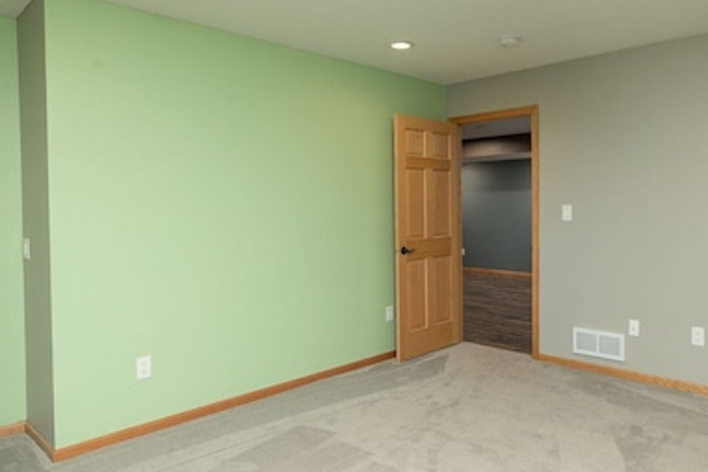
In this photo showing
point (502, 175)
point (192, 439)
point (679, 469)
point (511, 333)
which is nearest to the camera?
point (679, 469)

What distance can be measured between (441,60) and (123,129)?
235cm

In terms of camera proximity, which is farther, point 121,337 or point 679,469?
point 121,337

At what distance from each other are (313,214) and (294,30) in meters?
1.30

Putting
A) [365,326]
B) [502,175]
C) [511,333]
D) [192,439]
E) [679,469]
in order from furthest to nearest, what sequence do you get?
[502,175]
[511,333]
[365,326]
[192,439]
[679,469]

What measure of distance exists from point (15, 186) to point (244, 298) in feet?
4.82

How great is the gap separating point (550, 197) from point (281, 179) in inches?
85.2

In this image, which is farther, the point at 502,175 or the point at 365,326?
the point at 502,175

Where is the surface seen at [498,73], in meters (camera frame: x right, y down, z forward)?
(1.26, -1.40, 4.57)

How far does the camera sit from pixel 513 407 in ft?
11.3

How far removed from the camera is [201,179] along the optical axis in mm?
3467

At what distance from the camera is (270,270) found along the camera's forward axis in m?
3.85

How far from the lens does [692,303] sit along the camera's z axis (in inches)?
141

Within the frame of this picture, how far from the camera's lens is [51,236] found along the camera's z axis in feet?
9.57

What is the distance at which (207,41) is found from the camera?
3.45 metres

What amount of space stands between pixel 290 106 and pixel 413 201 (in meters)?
1.33

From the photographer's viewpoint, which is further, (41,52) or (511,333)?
(511,333)

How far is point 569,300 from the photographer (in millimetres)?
4233

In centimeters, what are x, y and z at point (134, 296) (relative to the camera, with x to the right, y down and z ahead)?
(-124, 34, 322)

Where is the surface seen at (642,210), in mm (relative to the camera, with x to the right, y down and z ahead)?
(2105, -184, 3812)

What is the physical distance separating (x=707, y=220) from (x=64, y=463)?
4097mm

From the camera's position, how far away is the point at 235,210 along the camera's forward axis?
3638 mm

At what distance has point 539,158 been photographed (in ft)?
14.3
